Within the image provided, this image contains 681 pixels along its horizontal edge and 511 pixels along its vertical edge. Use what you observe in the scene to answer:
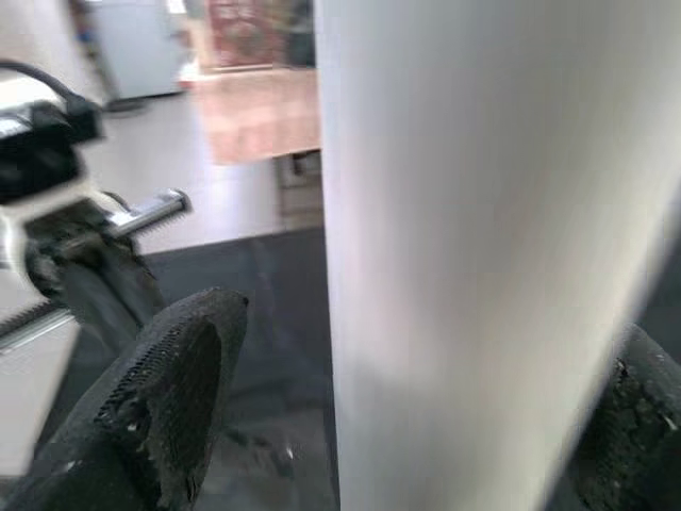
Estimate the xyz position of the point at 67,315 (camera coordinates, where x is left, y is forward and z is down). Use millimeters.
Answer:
(136, 214, 32)

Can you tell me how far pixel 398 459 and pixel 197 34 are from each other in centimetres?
118.8

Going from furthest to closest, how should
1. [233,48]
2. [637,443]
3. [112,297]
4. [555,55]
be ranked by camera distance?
[233,48] → [112,297] → [637,443] → [555,55]

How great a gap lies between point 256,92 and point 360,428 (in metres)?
1.093

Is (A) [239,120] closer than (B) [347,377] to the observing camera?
No

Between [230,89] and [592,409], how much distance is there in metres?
1.108

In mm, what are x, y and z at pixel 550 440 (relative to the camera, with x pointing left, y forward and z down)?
(-34, 69, 30)

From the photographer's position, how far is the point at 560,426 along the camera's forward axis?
0.068 meters

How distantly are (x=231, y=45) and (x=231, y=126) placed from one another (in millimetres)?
188

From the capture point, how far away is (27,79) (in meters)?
0.193

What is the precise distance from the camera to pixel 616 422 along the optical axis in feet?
0.213

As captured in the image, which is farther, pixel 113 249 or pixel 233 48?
pixel 233 48

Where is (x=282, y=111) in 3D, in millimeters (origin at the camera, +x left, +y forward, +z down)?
(147, 1104, -361)

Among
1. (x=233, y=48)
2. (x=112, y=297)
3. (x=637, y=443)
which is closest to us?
(x=637, y=443)

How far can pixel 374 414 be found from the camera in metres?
0.073

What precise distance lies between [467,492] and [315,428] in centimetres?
18.3

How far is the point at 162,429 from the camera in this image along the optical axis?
0.205 ft

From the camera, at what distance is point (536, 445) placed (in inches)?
2.70

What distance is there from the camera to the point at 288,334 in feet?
0.967

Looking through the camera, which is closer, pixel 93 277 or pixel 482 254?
pixel 482 254

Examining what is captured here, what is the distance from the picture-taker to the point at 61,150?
19.3 centimetres

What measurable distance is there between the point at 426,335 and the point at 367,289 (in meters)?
0.011

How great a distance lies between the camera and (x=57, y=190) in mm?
200
